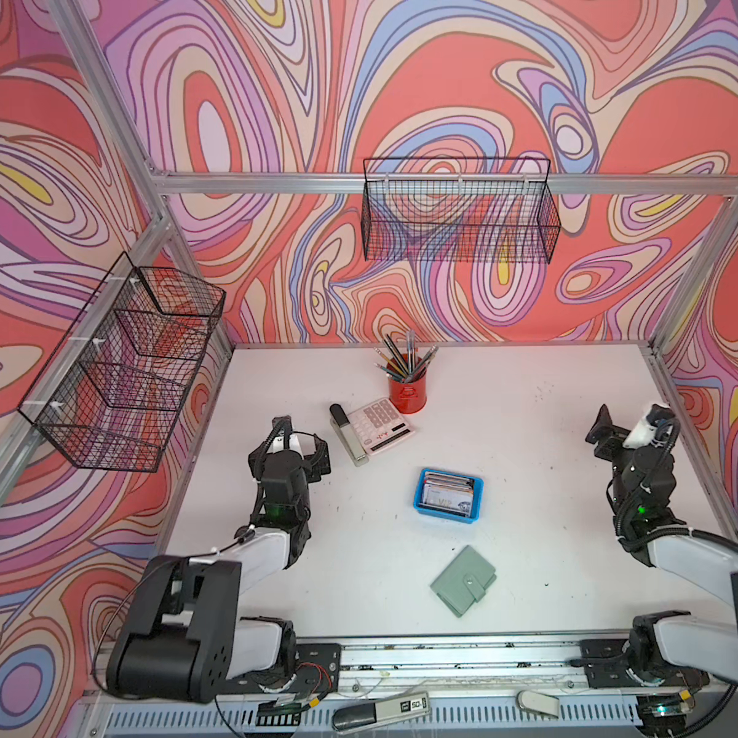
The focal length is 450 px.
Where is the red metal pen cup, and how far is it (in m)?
(408, 397), 1.052 m
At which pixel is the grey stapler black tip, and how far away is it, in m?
(335, 409), 1.037 m
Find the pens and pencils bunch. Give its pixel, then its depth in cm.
(411, 367), 106.5 cm
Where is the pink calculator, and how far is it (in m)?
(378, 426), 1.040 m
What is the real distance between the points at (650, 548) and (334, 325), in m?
0.916
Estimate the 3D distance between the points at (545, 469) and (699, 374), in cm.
47.3
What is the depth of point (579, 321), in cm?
124.3
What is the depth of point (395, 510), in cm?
91.9
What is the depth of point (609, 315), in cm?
123.0
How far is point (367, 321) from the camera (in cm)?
122.7
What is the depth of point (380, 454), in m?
0.985
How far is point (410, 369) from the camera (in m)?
1.067
